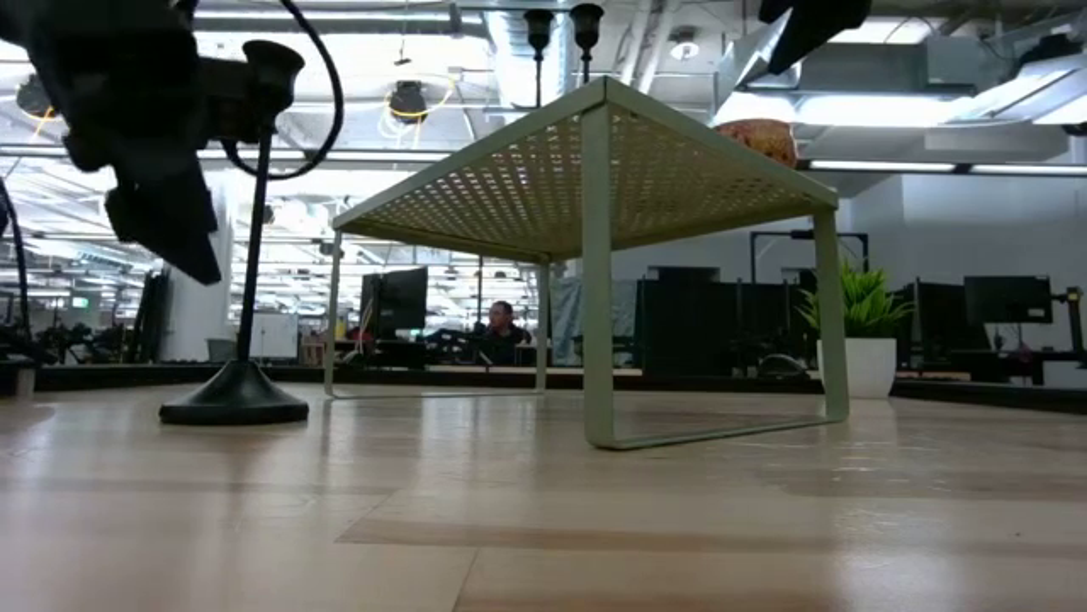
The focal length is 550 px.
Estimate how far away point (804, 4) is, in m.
0.45
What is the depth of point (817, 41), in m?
0.44
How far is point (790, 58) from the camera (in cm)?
44.6
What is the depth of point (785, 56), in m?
0.45
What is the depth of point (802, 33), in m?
0.45
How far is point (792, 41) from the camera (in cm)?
44.8
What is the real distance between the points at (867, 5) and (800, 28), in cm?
5.6
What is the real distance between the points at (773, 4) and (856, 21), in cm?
13.9
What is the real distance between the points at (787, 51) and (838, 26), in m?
0.04
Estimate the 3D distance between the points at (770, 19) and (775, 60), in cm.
8.2
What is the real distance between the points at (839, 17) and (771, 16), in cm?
10.5
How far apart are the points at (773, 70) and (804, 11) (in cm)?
5.3
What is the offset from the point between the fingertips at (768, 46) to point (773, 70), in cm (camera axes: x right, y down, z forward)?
1.8, 0.3, 3.4
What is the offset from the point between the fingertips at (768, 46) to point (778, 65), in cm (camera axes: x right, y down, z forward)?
2.1, 0.0, 3.3
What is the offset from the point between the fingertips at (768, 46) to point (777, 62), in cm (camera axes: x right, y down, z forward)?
2.0, -0.3, 3.3
